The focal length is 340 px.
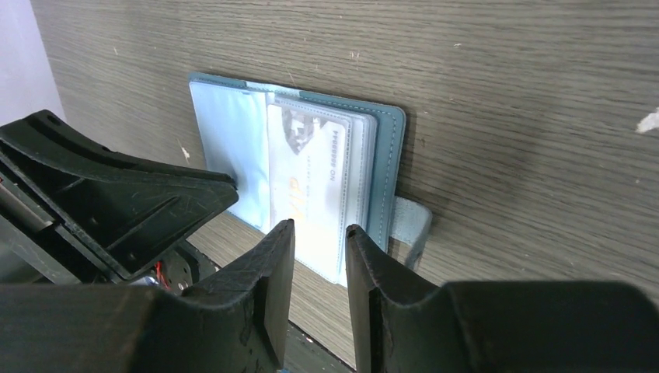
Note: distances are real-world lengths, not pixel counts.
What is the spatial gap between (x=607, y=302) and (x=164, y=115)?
30.4cm

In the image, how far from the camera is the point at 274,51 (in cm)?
17.8

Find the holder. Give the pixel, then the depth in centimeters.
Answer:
(386, 155), 14.9 centimeters

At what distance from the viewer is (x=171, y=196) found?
0.203m

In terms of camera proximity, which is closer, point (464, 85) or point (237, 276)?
point (237, 276)

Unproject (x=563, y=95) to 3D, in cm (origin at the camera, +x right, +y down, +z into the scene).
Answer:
(7.6, -3.0, 10.6)

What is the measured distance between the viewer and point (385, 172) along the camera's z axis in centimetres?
15.1

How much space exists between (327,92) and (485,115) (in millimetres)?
74

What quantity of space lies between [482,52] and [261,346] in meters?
0.116

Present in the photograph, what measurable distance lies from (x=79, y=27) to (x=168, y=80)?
16.8 cm

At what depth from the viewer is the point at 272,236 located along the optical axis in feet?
0.403

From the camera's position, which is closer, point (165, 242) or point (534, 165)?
point (534, 165)

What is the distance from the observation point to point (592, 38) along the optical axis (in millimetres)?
97

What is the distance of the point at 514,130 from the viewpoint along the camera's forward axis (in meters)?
0.118

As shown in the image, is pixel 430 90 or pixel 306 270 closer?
pixel 430 90

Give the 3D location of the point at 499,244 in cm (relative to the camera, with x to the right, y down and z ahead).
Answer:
(7.0, 2.2, 13.4)

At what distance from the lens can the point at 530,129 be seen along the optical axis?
114 millimetres

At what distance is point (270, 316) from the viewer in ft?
0.272
